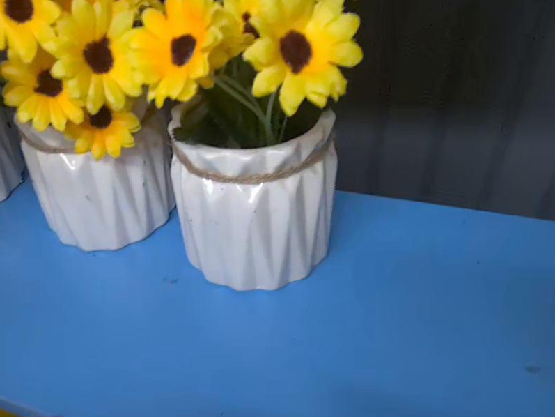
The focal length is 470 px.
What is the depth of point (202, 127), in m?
0.239
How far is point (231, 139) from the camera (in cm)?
23.5
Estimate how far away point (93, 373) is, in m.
0.235
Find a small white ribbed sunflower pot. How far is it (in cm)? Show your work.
Position in the image: (253, 197)
Endpoints: (181, 222), (332, 193)
Size in the image = sqrt((332 - 181)**2 + (222 - 193)**2) = 154 px
Actual size ~ 8.2 cm
Distance from the camera = focal length * actual size / size in the image = 470 * 8.2 / 154 = 25.0 cm
